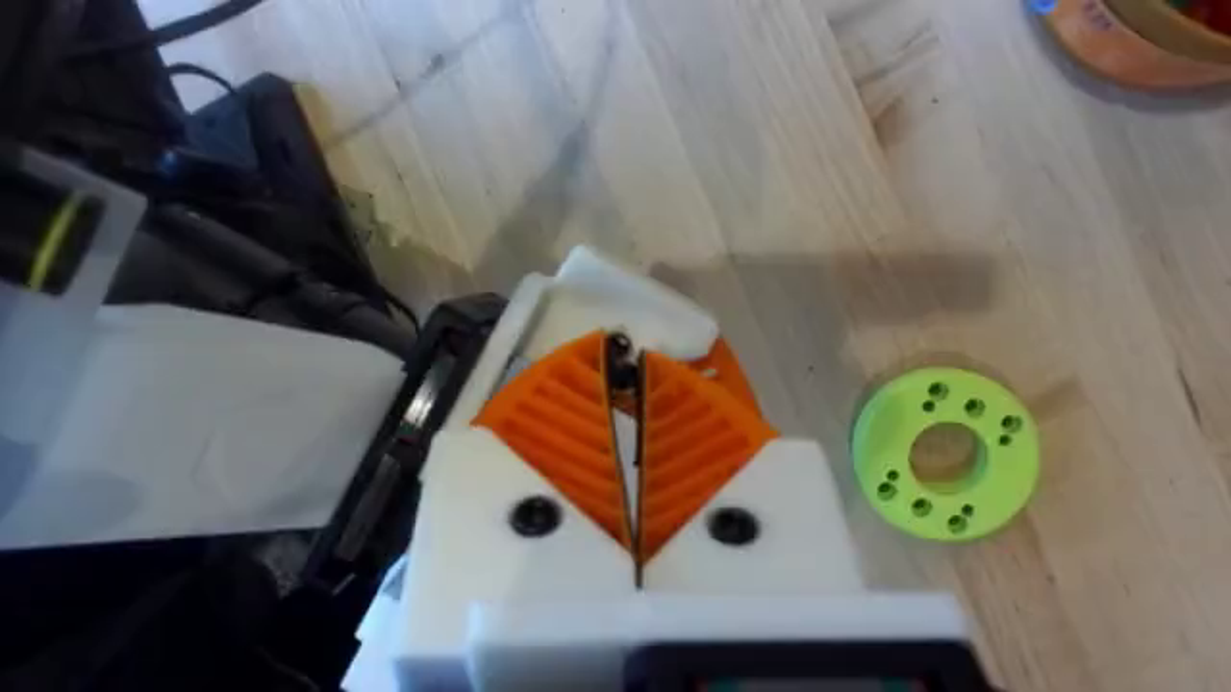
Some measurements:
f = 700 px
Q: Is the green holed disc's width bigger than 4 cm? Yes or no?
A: yes
